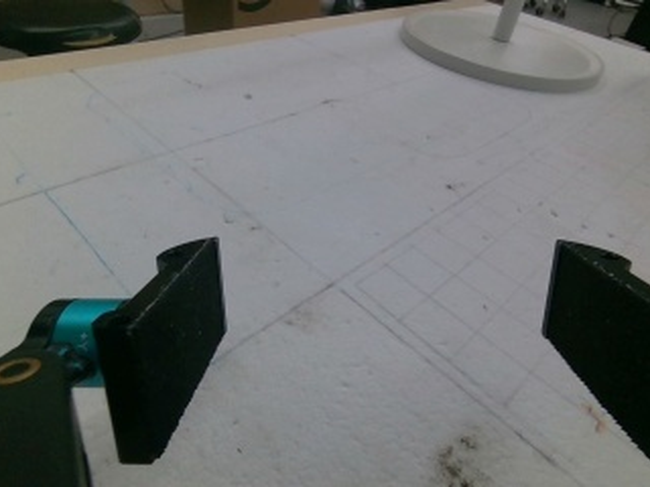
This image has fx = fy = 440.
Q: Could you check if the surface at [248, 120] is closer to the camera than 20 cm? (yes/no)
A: No.
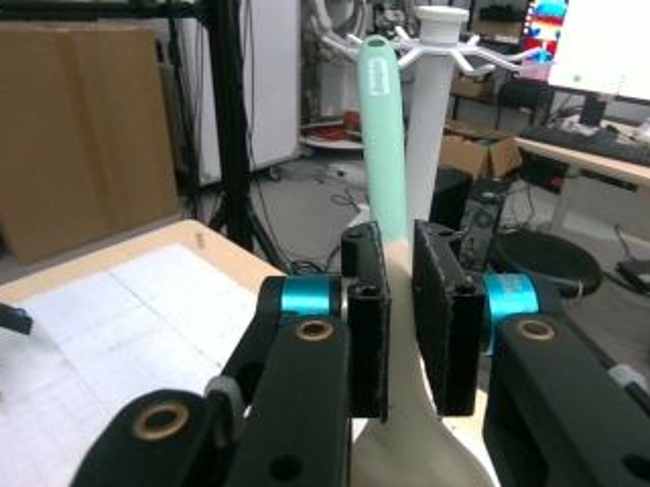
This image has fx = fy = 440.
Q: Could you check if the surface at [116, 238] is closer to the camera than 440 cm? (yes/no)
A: Yes.
